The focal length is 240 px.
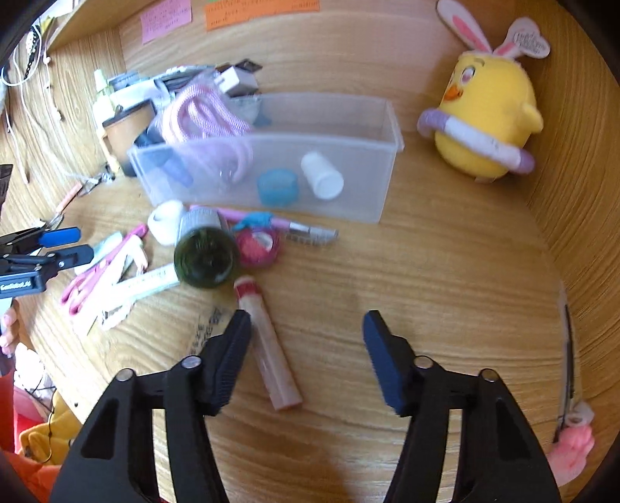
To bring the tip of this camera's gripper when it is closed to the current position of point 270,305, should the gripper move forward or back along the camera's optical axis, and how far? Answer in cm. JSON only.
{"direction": "forward", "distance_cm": 2.2}

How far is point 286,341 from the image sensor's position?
13.5cm

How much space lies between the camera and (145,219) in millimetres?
227

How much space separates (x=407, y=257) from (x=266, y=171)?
129mm

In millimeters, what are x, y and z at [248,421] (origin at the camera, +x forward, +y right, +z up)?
(103, -30, -88)

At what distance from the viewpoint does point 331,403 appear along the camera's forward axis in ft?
0.357

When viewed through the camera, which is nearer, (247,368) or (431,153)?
(247,368)

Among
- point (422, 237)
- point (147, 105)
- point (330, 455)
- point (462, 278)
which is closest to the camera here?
point (330, 455)

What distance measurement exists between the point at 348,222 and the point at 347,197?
0.024m

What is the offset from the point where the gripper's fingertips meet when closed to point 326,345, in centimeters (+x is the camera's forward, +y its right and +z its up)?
(0.2, 1.1, -1.5)

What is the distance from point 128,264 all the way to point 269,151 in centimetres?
15.9

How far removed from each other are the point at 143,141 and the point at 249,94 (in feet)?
0.792

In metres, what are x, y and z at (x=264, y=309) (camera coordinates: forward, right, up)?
(0.138, -0.024, -0.031)

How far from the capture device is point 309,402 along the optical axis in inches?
4.32

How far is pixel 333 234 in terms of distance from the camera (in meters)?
0.179

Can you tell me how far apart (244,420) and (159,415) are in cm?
5.5

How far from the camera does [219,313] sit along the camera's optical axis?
14.8 cm

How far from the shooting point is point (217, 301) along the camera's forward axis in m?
0.154

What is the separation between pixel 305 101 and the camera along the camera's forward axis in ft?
0.840

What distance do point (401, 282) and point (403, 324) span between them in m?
0.032

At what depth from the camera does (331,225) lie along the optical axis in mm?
196

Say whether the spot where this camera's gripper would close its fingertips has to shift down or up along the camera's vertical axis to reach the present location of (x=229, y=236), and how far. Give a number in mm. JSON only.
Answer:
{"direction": "up", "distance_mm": 49}

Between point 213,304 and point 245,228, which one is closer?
point 213,304

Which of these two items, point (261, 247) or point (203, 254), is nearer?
point (203, 254)

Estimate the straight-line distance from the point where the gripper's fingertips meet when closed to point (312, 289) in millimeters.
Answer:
32

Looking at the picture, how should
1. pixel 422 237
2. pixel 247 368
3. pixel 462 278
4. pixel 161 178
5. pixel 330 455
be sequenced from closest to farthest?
pixel 330 455 → pixel 247 368 → pixel 462 278 → pixel 422 237 → pixel 161 178

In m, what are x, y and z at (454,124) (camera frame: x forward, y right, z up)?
(0.181, 0.153, 0.135)
